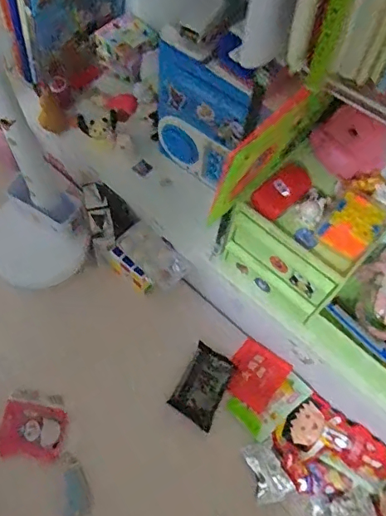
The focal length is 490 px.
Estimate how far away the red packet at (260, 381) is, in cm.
56.5
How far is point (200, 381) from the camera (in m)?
0.551
